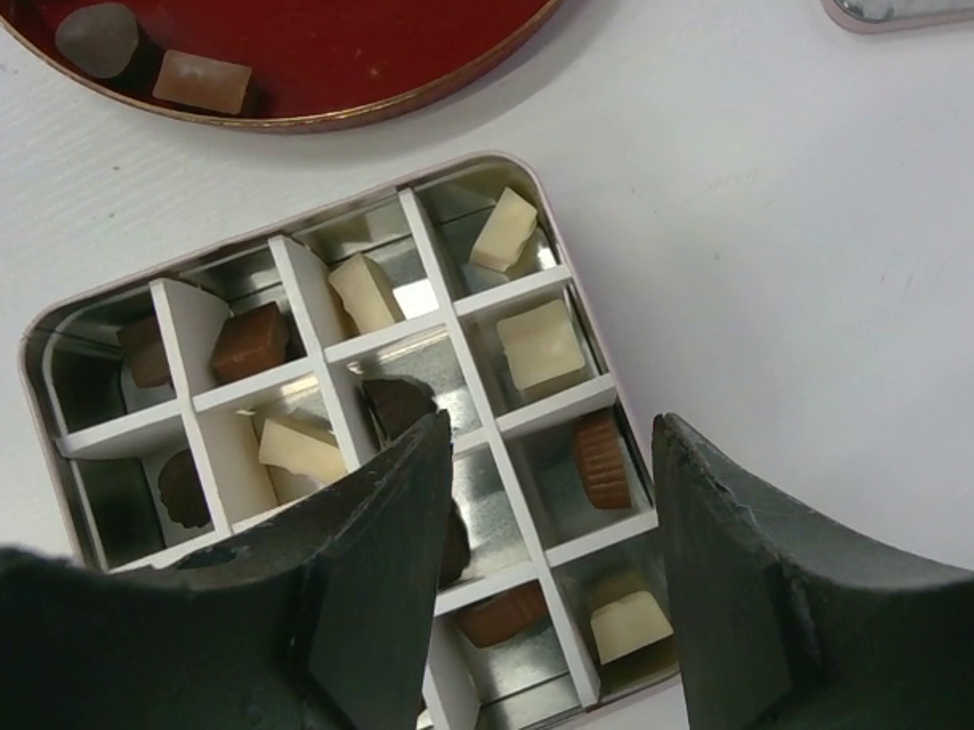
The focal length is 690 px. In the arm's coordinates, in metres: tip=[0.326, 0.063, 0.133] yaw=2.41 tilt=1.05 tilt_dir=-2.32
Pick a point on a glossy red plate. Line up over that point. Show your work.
Glossy red plate: at (364, 39)
Spot straight below the gripper: (544, 442)
Offset right in the image ≈ -0.077 m
Offset up in the image ≈ 0.171 m
Image right, in the arm's axes = (cos(yaw), sin(yaw)) = (cos(2.41), sin(2.41)) = (-0.744, 0.668)
Image up, in the arm's axes = (-sin(yaw), cos(yaw)) = (-0.668, -0.744)
Move = offset right * image right + offset up * image up = -0.077 * (-0.744, 0.668) + 0.171 * (-0.668, -0.744) = (-0.057, -0.179) m
Goal = tip + move = (0.326, 0.063) + (-0.057, -0.179) = (0.269, -0.116) m
Distance to move = sqrt((-0.057)^2 + (-0.179)^2) = 0.188 m
Lined up before moving (within 0.02 m)? 0.188 >= 0.02, so no
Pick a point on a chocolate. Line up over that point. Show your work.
Chocolate: at (248, 350)
Spot straight below the gripper: (544, 442)
Offset right in the image ≈ -0.102 m
Offset up in the image ≈ 0.030 m
Image right, in the arm's axes = (cos(yaw), sin(yaw)) = (cos(2.41), sin(2.41)) = (-0.744, 0.668)
Image up, in the arm's axes = (-sin(yaw), cos(yaw)) = (-0.668, -0.744)
Move = offset right * image right + offset up * image up = -0.102 * (-0.744, 0.668) + 0.030 * (-0.668, -0.744) = (0.056, -0.090) m
Goal = tip + move = (0.326, 0.063) + (0.056, -0.090) = (0.382, -0.027) m
Distance to move = sqrt(0.056^2 + (-0.090)^2) = 0.106 m
Lined up before moving (within 0.02 m)? 0.106 >= 0.02, so no
